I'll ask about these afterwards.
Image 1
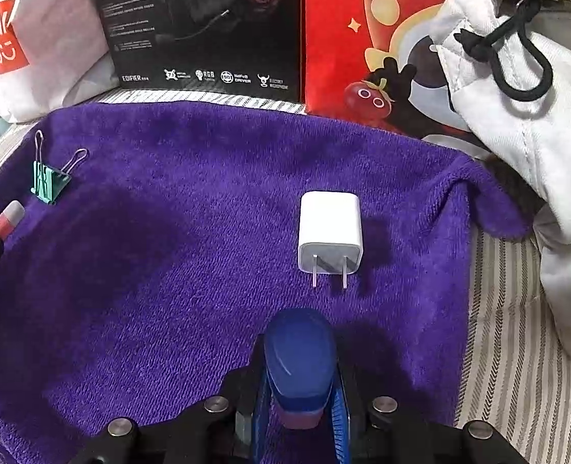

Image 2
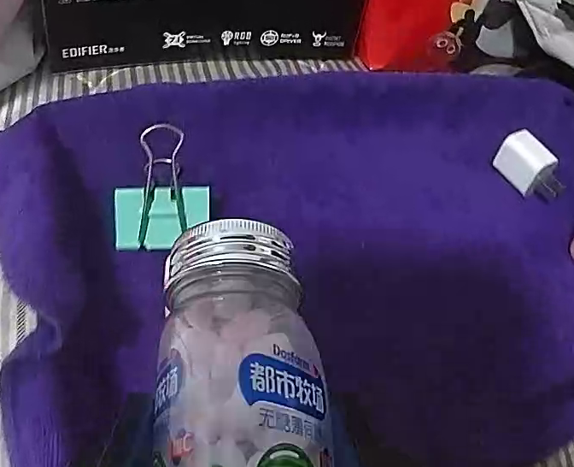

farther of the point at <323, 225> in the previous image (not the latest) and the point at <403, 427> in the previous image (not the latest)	The point at <323, 225> in the previous image (not the latest)
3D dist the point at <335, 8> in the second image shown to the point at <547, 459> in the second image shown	0.29m
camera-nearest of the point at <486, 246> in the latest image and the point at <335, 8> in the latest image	The point at <486, 246> in the latest image
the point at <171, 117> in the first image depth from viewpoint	0.19m
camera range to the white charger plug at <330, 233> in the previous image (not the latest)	0.13m
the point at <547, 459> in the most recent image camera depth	0.19m
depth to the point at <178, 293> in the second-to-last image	0.14m
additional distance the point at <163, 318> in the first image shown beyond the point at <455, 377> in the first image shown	0.05m
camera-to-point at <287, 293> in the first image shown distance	0.14m
